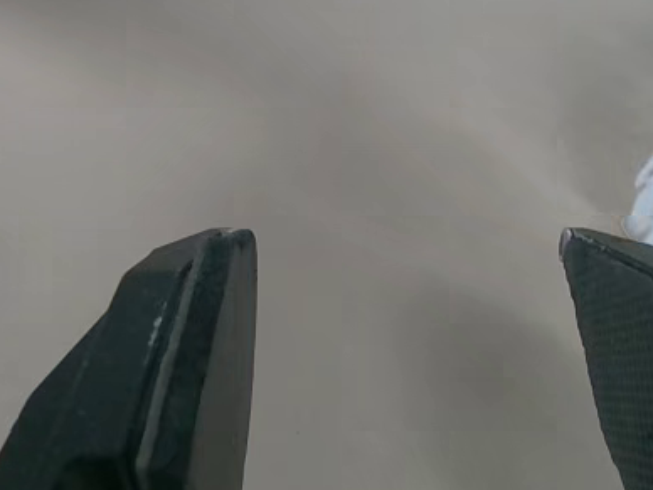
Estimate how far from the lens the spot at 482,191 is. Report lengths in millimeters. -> 151 millimeters, roughly.
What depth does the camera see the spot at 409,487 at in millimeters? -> Depth: 95 millimeters.
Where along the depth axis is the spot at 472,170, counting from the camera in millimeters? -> I'd say 154 millimeters.
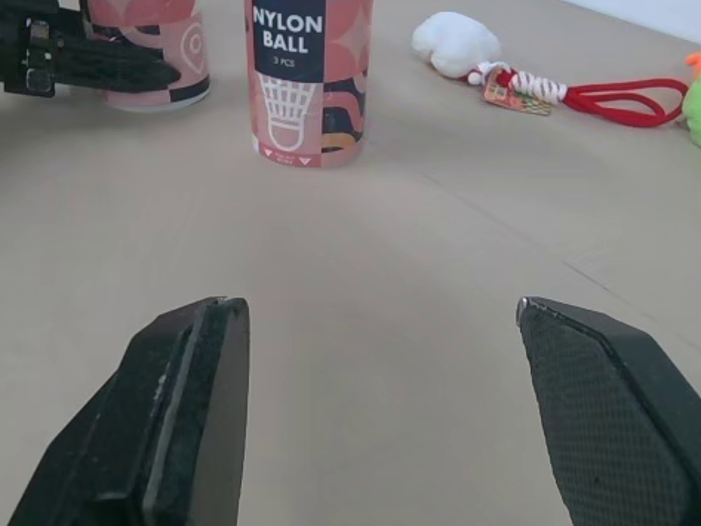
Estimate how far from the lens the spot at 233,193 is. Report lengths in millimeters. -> 303 millimeters, roughly.
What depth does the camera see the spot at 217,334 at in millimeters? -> Depth: 76 millimeters.
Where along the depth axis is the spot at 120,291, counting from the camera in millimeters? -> I'd say 242 millimeters.
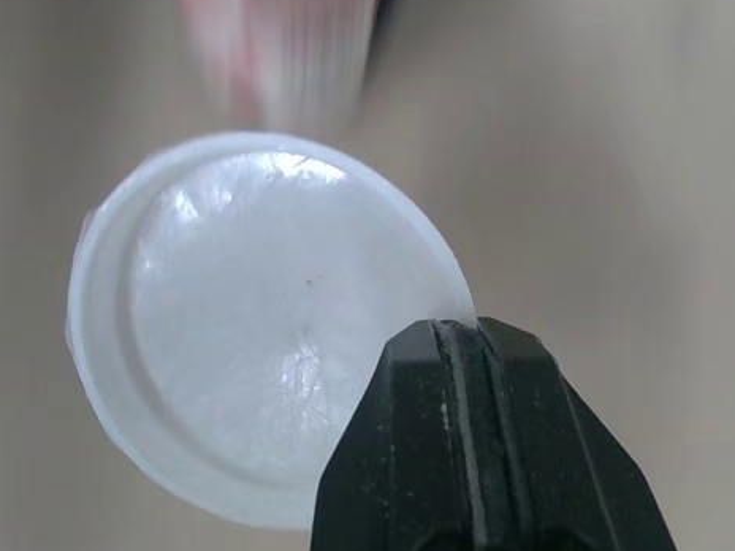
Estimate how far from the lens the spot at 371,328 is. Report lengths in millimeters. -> 115 millimeters, roughly.
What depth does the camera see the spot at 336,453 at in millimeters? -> Depth: 66 millimeters.
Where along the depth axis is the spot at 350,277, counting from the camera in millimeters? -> I'd say 114 millimeters.
